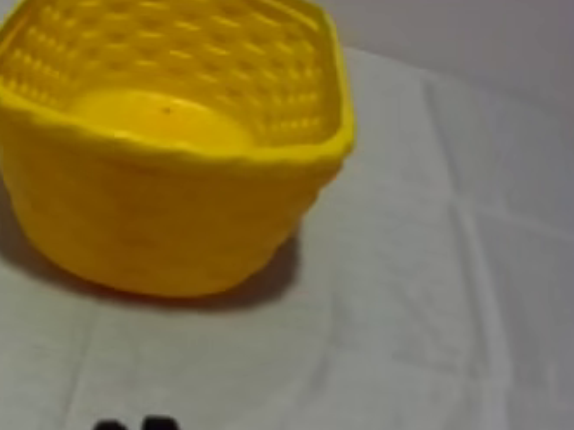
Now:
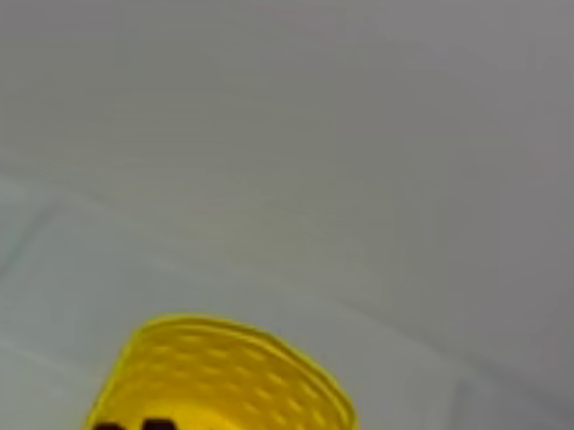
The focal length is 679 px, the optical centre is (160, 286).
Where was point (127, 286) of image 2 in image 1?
hidden
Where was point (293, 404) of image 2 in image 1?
[252, 46]
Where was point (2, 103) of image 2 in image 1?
out of view
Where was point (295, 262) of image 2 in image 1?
out of view
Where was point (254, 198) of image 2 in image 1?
out of view
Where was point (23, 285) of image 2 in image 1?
out of view
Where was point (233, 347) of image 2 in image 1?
out of view
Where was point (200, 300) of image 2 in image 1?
hidden
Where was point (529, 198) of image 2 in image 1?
out of view
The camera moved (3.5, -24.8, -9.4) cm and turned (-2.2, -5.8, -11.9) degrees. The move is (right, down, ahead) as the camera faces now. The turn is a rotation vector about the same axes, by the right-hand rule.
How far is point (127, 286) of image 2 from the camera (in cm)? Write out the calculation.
In image 1: hidden, so can't triangulate
Depth by eye: about 62.0 cm
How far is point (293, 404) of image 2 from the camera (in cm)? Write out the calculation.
In image 1: (252, 46)
Lens distortion: too large to triangulate
Depth by eye: about 50.9 cm
